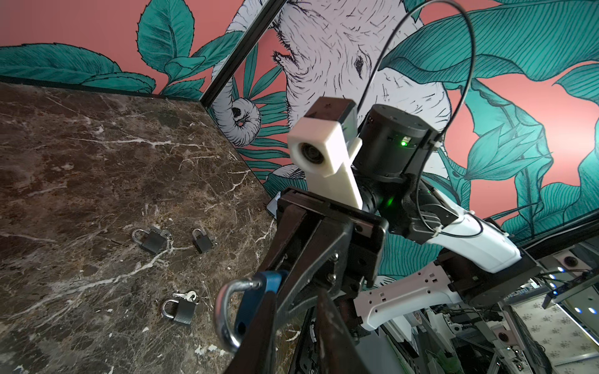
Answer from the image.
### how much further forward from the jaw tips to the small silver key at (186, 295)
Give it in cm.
Approx. 18.7 centimeters

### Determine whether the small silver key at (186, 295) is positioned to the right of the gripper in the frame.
No

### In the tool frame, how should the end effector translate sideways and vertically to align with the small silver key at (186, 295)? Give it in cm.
18.5 centimeters to the left / 24.9 centimeters down

